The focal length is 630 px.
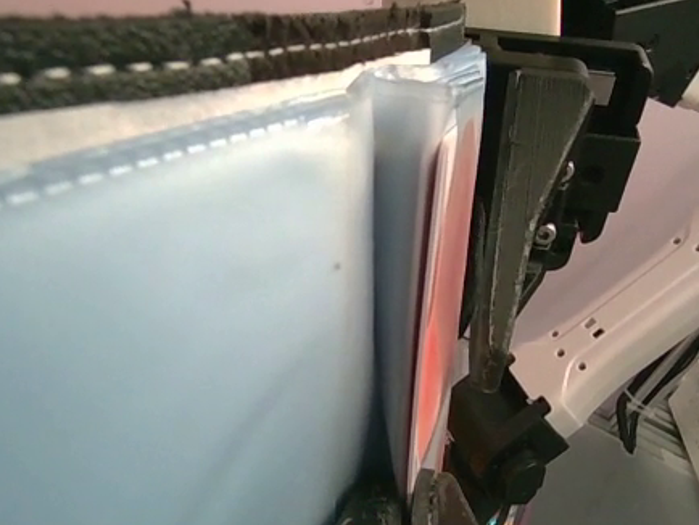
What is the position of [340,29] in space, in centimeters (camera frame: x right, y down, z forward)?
(-0.1, -2.6, 7.1)

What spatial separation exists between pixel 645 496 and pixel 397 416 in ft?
2.34

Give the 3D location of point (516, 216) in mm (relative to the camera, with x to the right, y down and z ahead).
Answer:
(36, -10, 135)

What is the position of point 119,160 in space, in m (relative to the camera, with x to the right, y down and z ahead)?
(-0.018, -0.008, 0.050)

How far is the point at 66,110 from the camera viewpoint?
4.7 cm

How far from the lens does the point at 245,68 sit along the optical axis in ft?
0.20

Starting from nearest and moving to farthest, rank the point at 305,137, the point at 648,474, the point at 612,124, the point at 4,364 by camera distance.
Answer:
the point at 4,364, the point at 305,137, the point at 612,124, the point at 648,474

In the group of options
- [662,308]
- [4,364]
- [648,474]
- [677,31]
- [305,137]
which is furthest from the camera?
[648,474]

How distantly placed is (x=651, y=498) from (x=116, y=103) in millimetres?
774

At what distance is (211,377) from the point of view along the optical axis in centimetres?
6.2

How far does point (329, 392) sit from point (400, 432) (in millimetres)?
18

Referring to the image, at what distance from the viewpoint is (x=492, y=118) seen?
0.16 meters

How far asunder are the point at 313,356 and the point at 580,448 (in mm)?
709

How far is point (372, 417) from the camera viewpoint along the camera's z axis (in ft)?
0.29

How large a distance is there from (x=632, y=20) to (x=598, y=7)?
14 mm

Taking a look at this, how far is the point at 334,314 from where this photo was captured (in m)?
0.08

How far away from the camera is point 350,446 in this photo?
85 mm

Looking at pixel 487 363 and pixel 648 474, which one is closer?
pixel 487 363

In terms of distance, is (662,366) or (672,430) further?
(672,430)

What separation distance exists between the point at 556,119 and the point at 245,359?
0.11 meters

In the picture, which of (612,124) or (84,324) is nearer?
(84,324)

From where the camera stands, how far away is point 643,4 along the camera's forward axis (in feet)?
0.76

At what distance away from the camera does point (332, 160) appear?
71 millimetres
